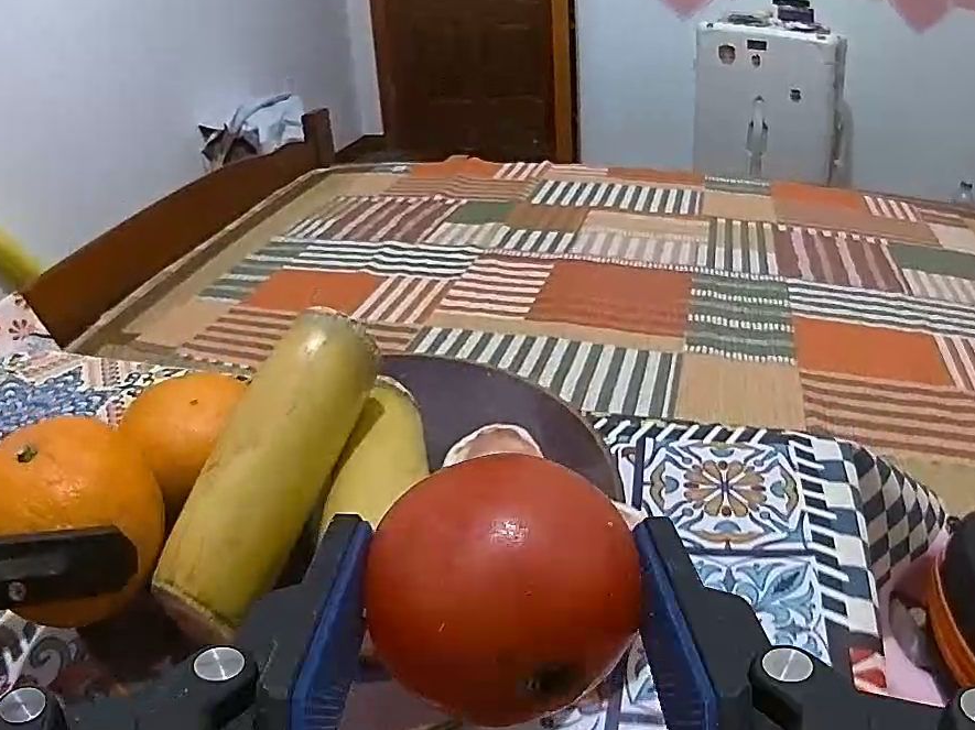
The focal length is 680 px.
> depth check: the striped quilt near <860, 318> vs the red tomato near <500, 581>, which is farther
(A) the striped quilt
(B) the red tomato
A
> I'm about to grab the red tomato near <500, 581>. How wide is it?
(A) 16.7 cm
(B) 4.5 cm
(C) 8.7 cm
B
